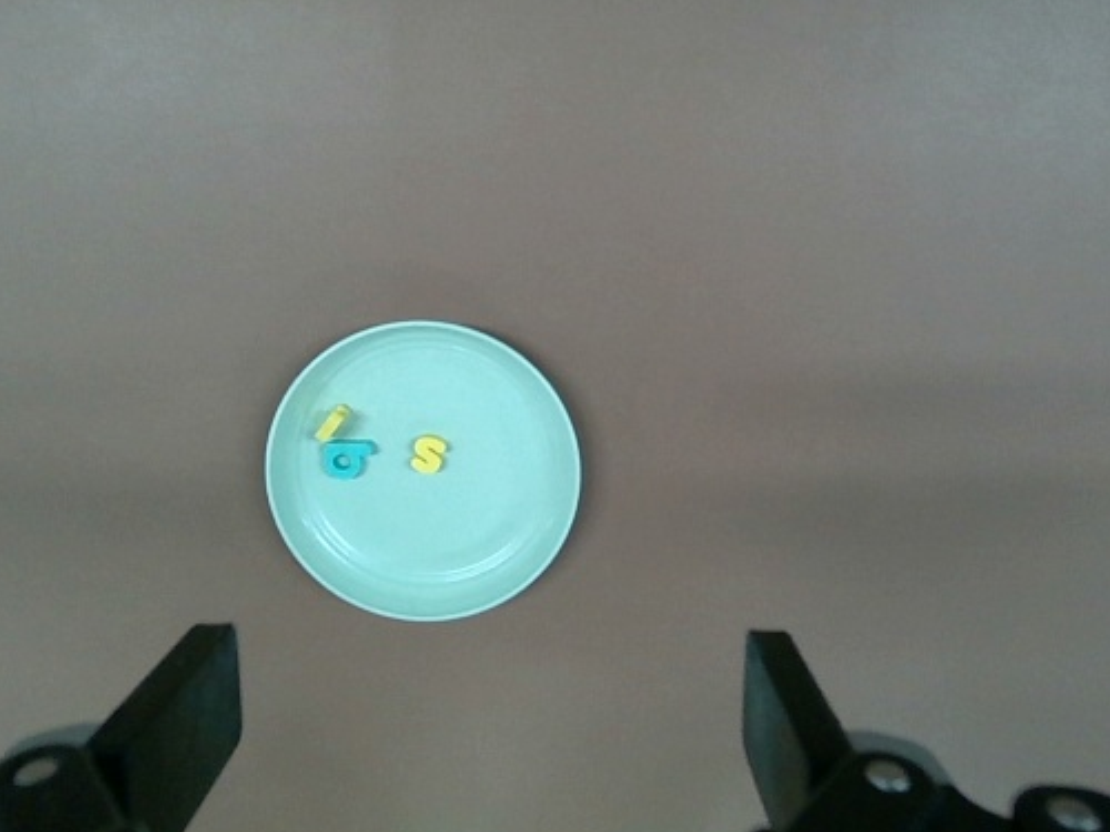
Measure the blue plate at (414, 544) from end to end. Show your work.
True span: about 19.8 cm
Endpoints: (267, 471), (580, 471)
Span in pixels = 580 - 267 = 313 px
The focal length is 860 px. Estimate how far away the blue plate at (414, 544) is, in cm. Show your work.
Distance = focal length * true span / span in pixels = 860 * 19.8 / 313 = 54.4 cm
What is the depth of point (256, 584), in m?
0.583
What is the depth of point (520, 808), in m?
0.613
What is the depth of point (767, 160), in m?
0.533
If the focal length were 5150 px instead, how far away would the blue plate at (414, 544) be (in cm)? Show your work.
Distance = focal length * true span / span in pixels = 5150 * 19.8 / 313 = 325.8 cm
